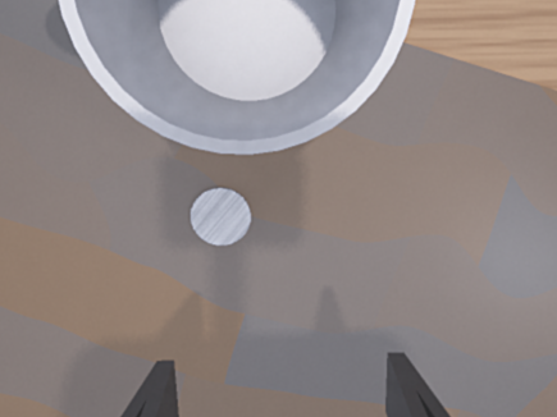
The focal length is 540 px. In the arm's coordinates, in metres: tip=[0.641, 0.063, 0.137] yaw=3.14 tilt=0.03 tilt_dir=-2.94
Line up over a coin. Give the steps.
Coin: pixel (220, 216)
Where the gripper would land: (271, 240)
Error right in the picture ≈ -0.021 m
Error up in the picture ≈ 0.013 m
Picture right, in the arm's axes = (cos(yaw), sin(yaw)) = (cos(3.14), sin(3.14)) = (-1.000, 0.002)
Picture up, in the arm's axes = (-sin(yaw), cos(yaw)) = (-0.002, -1.000)
Move = error right * picture right + error up * picture up = -0.021 * (-1.000, 0.002) + 0.013 * (-0.002, -1.000) = (0.021, -0.013) m
New position = tip + move = (0.641, 0.063) + (0.021, -0.013) = (0.662, 0.050) m
Distance to move = sqrt(0.021^2 + (-0.013)^2) = 0.025 m
Lined up before the move (within 0.02 m)? 0.025 >= 0.02, so no
